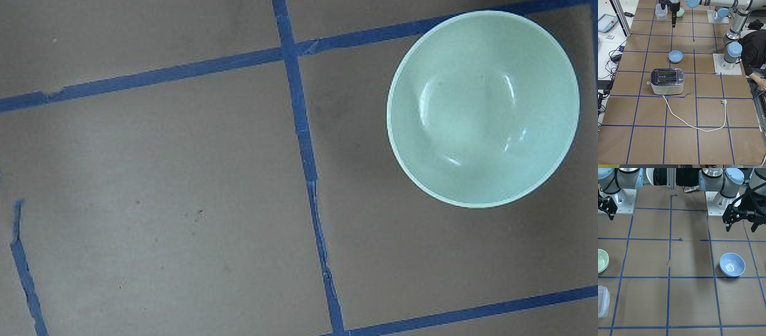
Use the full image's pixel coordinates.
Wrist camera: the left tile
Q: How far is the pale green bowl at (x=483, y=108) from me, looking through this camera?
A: 44.6 cm
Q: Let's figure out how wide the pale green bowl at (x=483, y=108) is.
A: 13.4 cm
